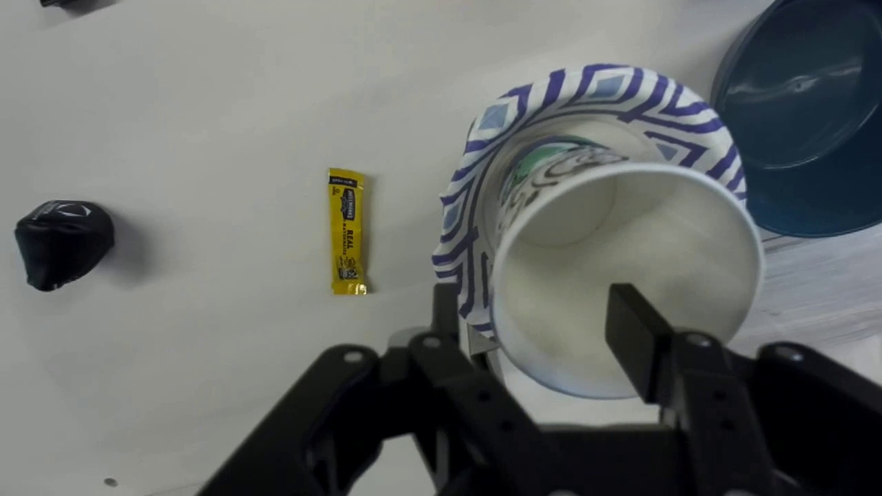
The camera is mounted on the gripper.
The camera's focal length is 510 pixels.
In reality, the yellow packet at 346,231 is 1.1 inches wide.
